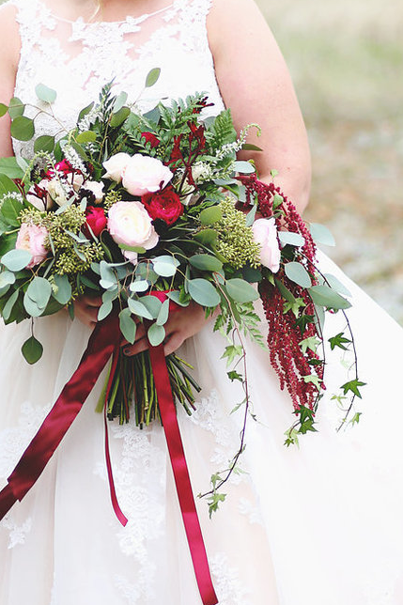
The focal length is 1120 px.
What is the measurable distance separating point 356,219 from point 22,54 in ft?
16.2

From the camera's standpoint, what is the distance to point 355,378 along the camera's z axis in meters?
2.60

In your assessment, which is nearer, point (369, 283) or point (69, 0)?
point (69, 0)

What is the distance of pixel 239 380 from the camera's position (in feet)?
8.04

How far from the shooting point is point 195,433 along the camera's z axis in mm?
2447

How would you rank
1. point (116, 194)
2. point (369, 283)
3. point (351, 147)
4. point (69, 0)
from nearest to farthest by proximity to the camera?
point (116, 194)
point (69, 0)
point (369, 283)
point (351, 147)

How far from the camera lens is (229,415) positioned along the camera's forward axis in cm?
245

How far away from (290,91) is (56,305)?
2.49 ft

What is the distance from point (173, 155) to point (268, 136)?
380mm

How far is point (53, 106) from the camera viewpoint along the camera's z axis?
2503 millimetres

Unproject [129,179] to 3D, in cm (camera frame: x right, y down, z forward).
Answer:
(-14, -24, 216)

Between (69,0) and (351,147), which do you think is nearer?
(69,0)

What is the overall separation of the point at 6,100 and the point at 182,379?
788 mm

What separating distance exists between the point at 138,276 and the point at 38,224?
8.8 inches

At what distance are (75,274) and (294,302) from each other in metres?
0.47

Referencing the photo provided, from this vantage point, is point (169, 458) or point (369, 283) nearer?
point (169, 458)

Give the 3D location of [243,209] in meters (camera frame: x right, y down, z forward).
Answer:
(0.09, -0.20, 2.39)

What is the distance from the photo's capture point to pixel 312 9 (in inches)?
453

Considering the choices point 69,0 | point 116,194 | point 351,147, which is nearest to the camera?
point 116,194

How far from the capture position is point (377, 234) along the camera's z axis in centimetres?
708

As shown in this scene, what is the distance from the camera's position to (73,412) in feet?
7.63

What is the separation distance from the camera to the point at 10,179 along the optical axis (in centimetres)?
230

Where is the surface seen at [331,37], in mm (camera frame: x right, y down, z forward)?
(1276, -2611, 10978)
